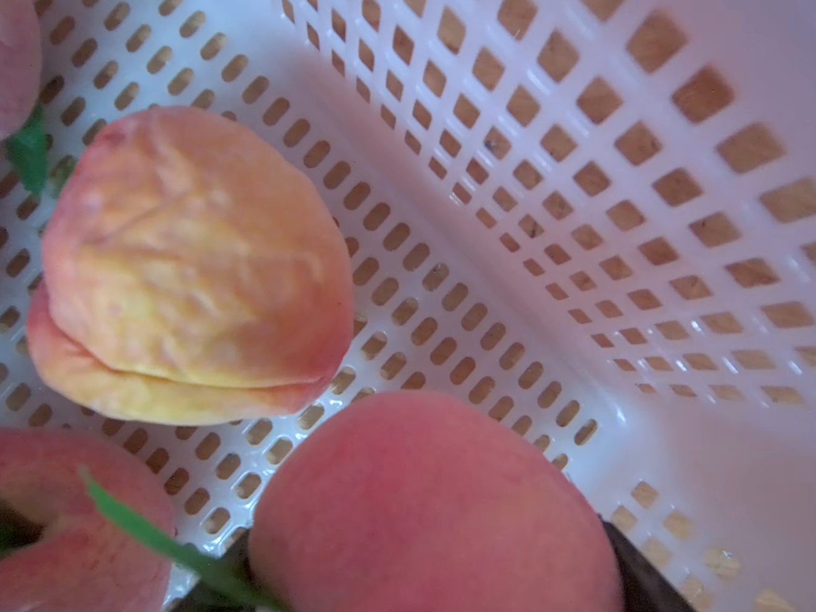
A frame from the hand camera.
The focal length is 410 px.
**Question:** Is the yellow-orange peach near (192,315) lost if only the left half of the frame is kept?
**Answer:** No.

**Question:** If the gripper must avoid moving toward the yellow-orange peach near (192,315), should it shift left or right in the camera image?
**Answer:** Right.

